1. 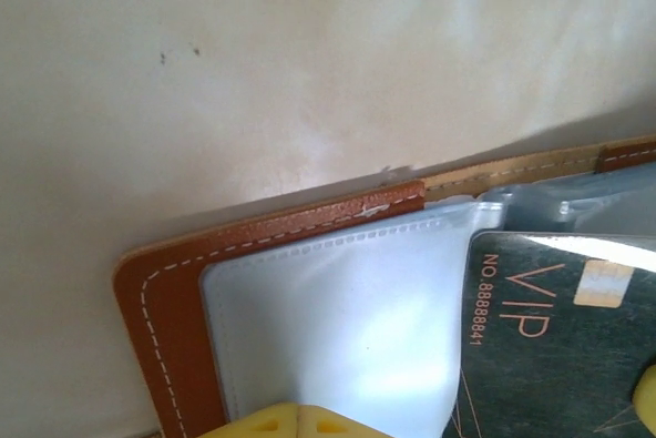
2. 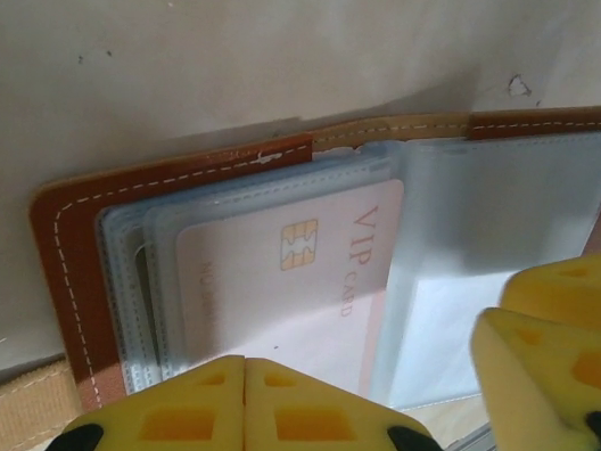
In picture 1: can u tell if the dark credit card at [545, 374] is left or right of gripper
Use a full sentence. Compared with the jaws, the dark credit card at [545, 374] is off to the right.
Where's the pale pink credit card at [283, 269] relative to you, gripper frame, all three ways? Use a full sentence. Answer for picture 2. For the tool tip to get to the pale pink credit card at [283, 269], move it 0.3 inches to the right, 0.7 inches up and 0.5 inches forward.
